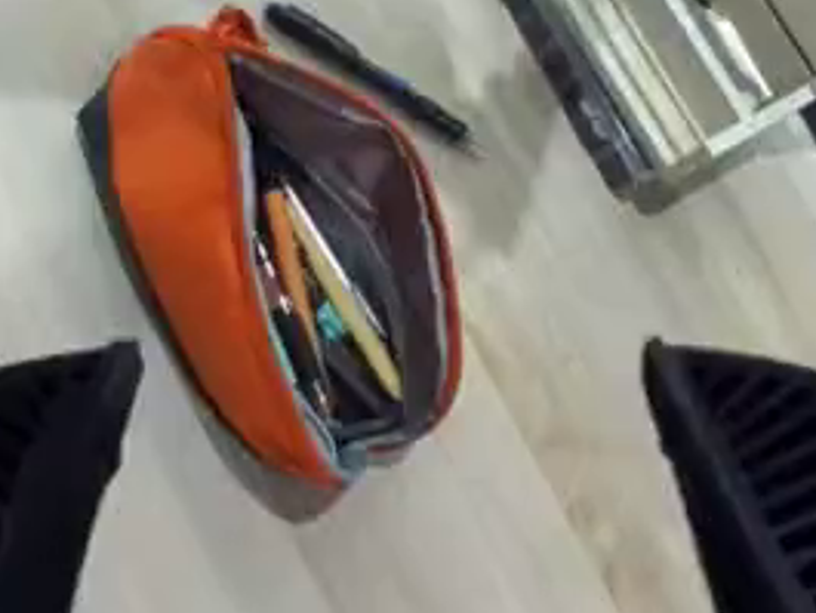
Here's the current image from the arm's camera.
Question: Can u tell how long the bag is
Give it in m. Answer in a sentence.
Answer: End to end, the bag spans about 0.213 meters.

